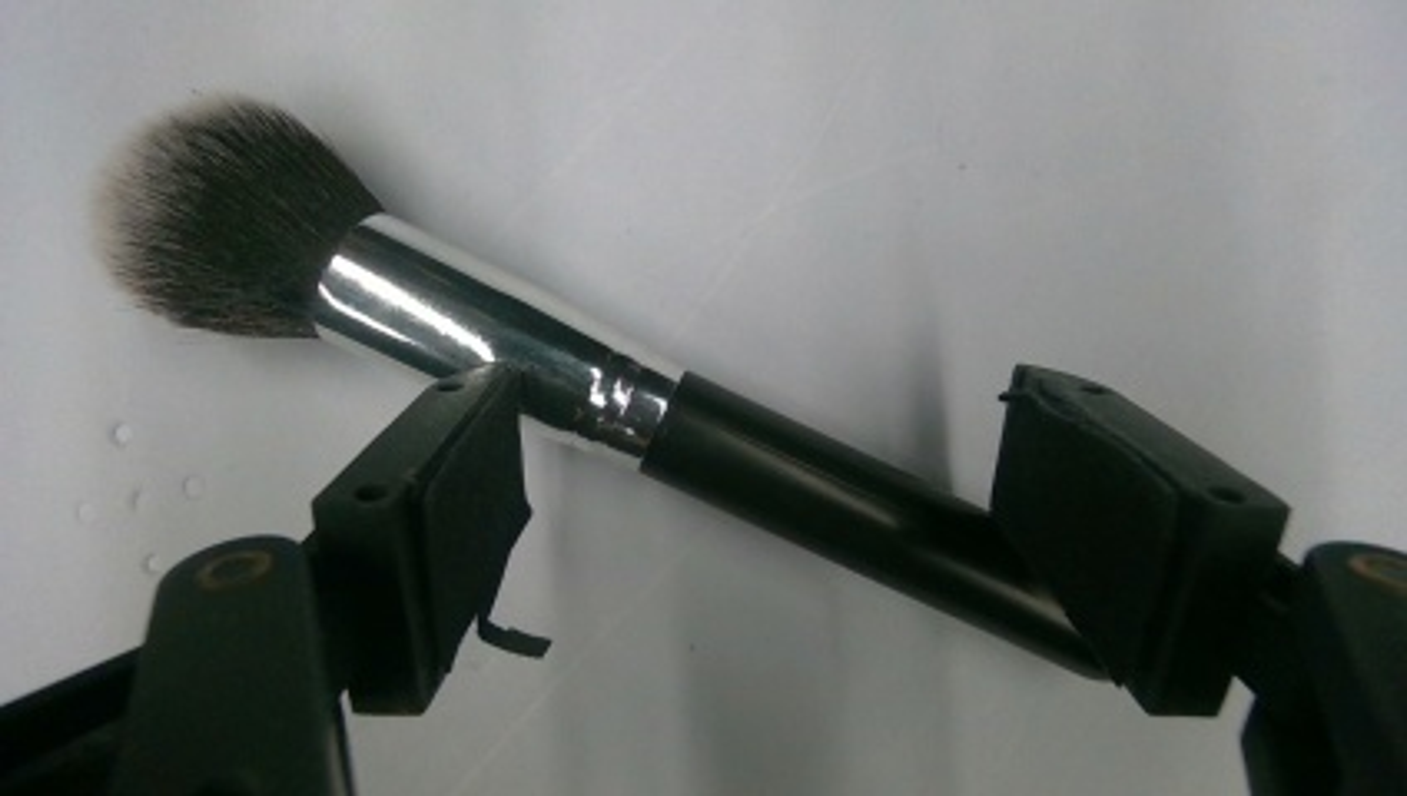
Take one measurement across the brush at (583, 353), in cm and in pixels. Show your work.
Actual size ≈ 12.1 cm
Opposite edges: (115, 172), (948, 494)
Apparent size = √((948 - 115)² + (494 - 172)²) = 893 px
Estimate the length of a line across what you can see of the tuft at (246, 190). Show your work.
Actual size ≈ 3.4 cm
Opposite edges: (176, 319), (287, 115)
Apparent size = √((287 - 176)² + (319 - 115)²) = 232 px
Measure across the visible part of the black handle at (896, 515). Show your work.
Actual size ≈ 1.5 cm
Opposite edges: (869, 574), (914, 477)
Apparent size = √((914 - 869)² + (574 - 477)²) = 107 px
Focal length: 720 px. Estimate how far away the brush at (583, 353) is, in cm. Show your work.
Depth = focal length · actual size / apparent size = 720 · 12.1 / 893 = 9.8 cm
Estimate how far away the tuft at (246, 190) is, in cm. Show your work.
Depth = focal length · actual size / apparent size = 720 · 3.4 / 232 = 10.6 cm
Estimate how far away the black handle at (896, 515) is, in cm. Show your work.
Depth = focal length · actual size / apparent size = 720 · 1.5 / 107 = 10.1 cm
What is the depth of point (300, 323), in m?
0.10
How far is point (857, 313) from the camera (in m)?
0.11
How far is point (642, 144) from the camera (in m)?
0.11
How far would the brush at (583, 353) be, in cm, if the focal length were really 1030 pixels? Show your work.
Depth = focal length · actual size / apparent size = 1030 · 12.1 / 893 = 14.0 cm
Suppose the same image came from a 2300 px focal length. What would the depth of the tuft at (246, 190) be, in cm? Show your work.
Depth = focal length · actual size / apparent size = 2300 · 3.4 / 232 = 33.7 cm
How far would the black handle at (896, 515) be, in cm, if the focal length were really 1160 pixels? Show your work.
Depth = focal length · actual size / apparent size = 1160 · 1.5 / 107 = 16.3 cm
